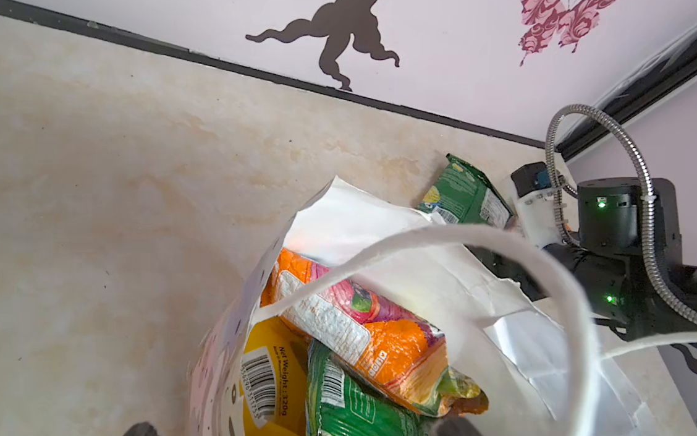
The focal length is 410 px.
What's the distance to pixel <202, 83> from the camera position?
Options: 106.7 centimetres | 25.7 centimetres | 52.4 centimetres | 12.6 centimetres
Answer: 52.4 centimetres
Range to pixel <65, 187>?
Options: 20.4 centimetres | 6.1 centimetres | 11.1 centimetres | 37.4 centimetres
Answer: 37.4 centimetres
Tell me the distance from the viewpoint to pixel <423, 74>.
Options: 72.2 centimetres | 20.8 centimetres | 31.5 centimetres | 47.7 centimetres
Answer: 72.2 centimetres
Between pixel <186, 7> and pixel <63, 103>, which is further from where the shot was taken?
Options: pixel <186, 7> | pixel <63, 103>
Answer: pixel <186, 7>
i need the depth for pixel <84, 362>
Options: 32.0 centimetres | 17.6 centimetres | 58.2 centimetres | 9.6 centimetres
Answer: 32.0 centimetres
What's the distance between pixel <202, 83> and pixel <38, 369>?
Options: 18.7 centimetres | 36.1 centimetres | 69.9 centimetres
Answer: 36.1 centimetres
the depth at pixel <38, 369>?
Options: 58.3 centimetres | 113.2 centimetres | 30.0 centimetres
Answer: 30.0 centimetres
